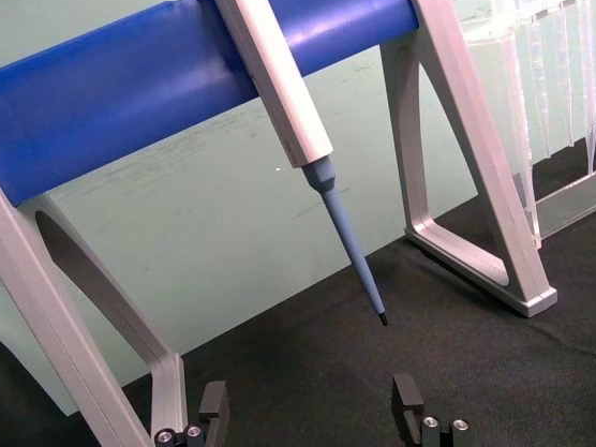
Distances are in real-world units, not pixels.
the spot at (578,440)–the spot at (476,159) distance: 16.6 cm
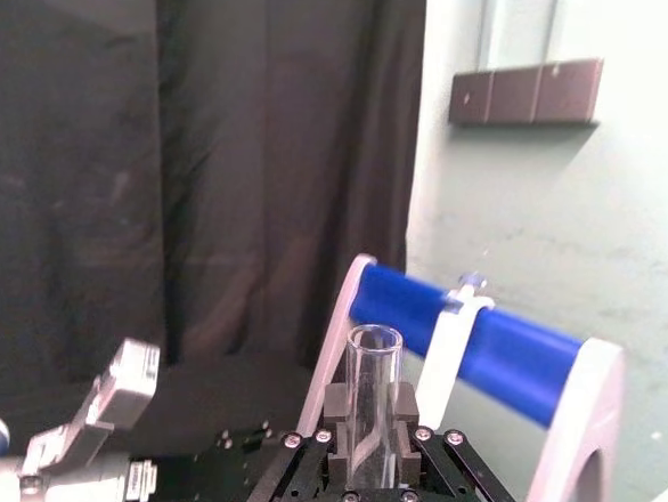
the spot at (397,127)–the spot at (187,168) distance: 39.9 cm
